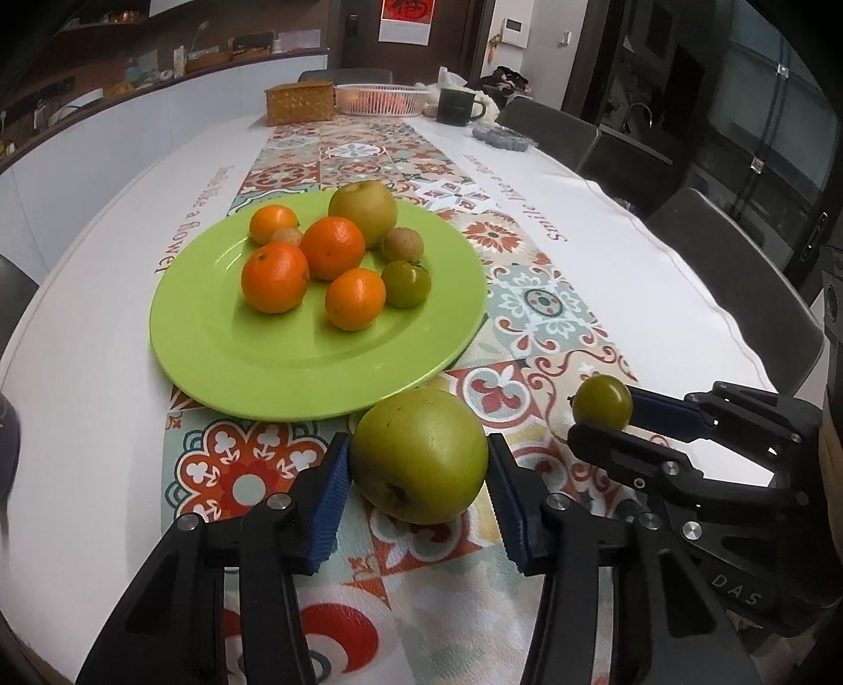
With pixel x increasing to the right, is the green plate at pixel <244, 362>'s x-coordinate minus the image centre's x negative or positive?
Negative.
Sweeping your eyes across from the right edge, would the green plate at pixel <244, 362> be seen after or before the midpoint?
After.
